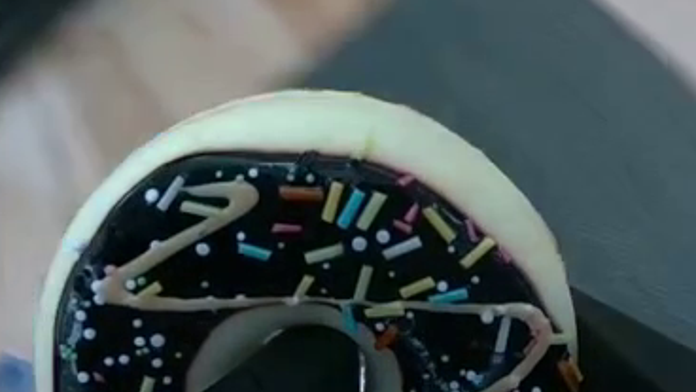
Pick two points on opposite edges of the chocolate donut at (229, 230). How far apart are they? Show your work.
Actual size ≈ 6.8 cm
Opposite edges: (77, 220), (574, 391)
Apparent size = √((574 − 77)² + (391 − 220)²) = 526 px
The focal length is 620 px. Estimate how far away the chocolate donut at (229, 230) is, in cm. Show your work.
Depth = focal length × actual size ÷ apparent size = 620 × 6.8 ÷ 526 = 8.0 cm
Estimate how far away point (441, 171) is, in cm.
7.8
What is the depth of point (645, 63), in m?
0.29
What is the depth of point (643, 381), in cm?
7.3
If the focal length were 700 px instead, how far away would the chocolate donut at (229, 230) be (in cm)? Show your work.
Depth = focal length × actual size ÷ apparent size = 700 × 6.8 ÷ 526 = 9.0 cm
